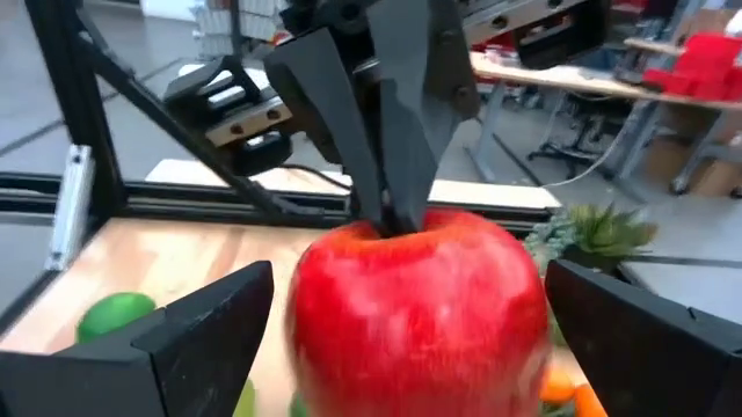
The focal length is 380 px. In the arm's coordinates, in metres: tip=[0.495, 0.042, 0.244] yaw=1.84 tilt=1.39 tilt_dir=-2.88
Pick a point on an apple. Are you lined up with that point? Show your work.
Apple: pixel (417, 313)
Spot straight below the gripper: (408, 273)
Error right in the image ~ -0.001 m
Error up in the image ~ -0.026 m
Image right, in the arm's axes = (cos(yaw), sin(yaw)) = (cos(1.84), sin(1.84)) = (-0.266, 0.964)
Image up, in the arm's axes = (-sin(yaw), cos(yaw)) = (-0.964, -0.266)
Move = error right * image right + error up * image up = -0.001 * (-0.266, 0.964) + (-0.026) * (-0.964, -0.266) = (0.025, 0.006) m
Target = tip + move = (0.495, 0.042) + (0.025, 0.006) = (0.520, 0.048) m
Distance to move = sqrt(0.025**2 + 0.006**2) = 0.026 m
Lined up (within 0.02 m)? 0.026 >= 0.02, so no
